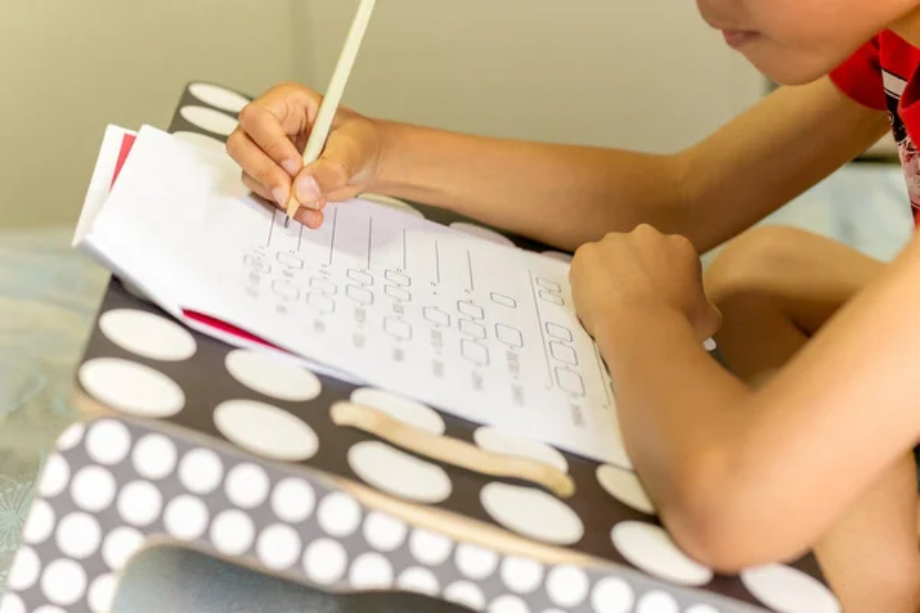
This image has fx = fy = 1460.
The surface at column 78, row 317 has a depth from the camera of 90.1cm.
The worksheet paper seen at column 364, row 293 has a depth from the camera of 71.0cm.
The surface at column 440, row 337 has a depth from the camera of 69.8cm.
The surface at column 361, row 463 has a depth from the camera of 61.4cm.
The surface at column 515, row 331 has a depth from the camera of 72.9cm.
